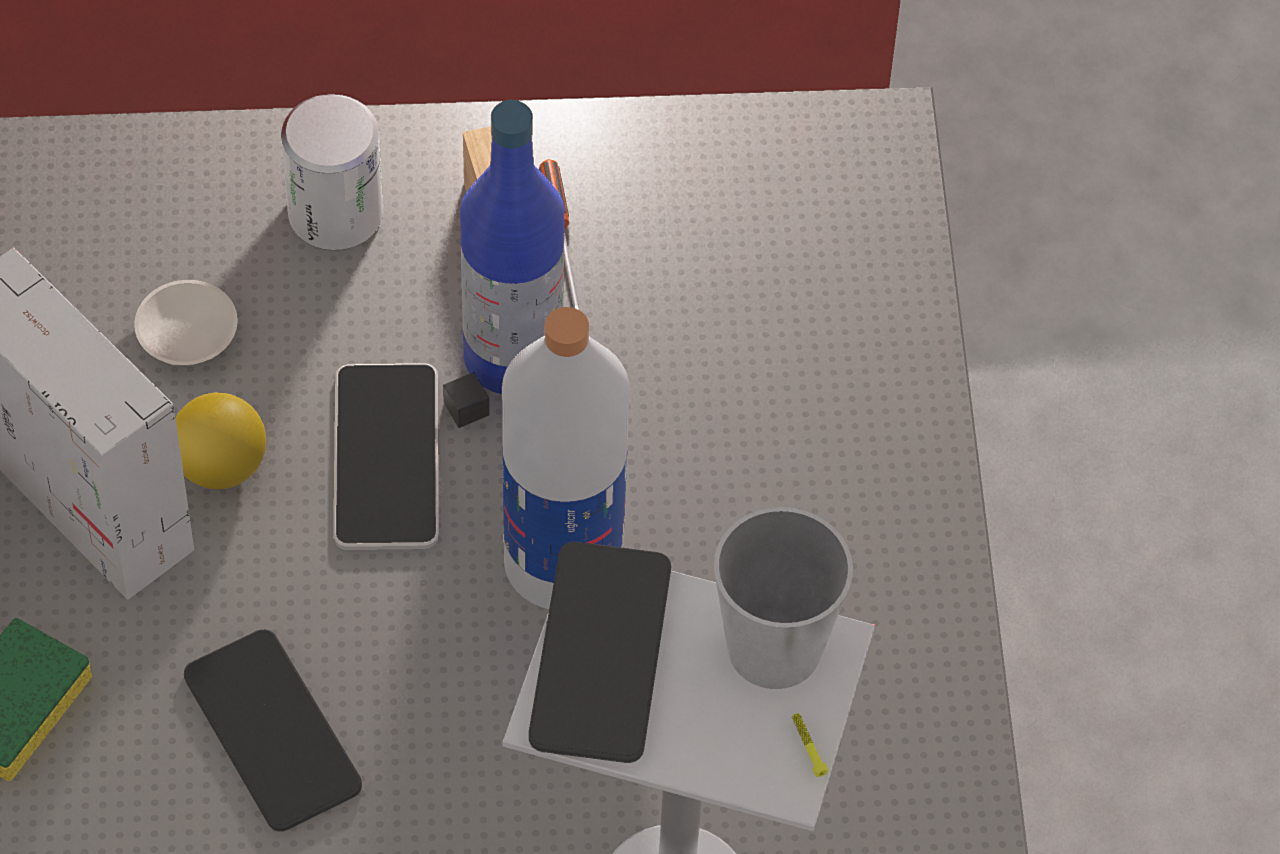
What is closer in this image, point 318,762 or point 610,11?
point 318,762

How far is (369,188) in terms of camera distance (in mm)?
2953

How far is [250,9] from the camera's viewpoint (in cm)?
332.8

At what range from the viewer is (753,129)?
3.075 metres

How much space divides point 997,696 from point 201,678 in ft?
1.892

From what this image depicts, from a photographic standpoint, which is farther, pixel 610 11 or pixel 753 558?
pixel 610 11

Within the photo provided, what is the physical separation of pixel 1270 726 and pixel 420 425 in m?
1.127

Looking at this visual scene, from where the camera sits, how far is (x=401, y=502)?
2872mm

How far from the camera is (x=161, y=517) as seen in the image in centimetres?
278.3

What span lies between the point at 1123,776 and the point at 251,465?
1135 millimetres

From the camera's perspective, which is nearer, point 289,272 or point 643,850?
point 643,850

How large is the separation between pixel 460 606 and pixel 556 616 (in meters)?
0.380

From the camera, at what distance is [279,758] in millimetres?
2756

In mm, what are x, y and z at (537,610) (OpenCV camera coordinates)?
(-75, 135, 2835)

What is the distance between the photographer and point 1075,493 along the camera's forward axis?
12.524ft

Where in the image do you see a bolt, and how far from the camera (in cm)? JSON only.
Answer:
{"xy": [810, 747], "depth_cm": 241.9}

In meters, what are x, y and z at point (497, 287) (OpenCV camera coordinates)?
(-0.104, -0.102, 2.814)

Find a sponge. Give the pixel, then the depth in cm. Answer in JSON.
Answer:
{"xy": [34, 690], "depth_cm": 275.9}

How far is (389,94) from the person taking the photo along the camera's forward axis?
11.289 feet
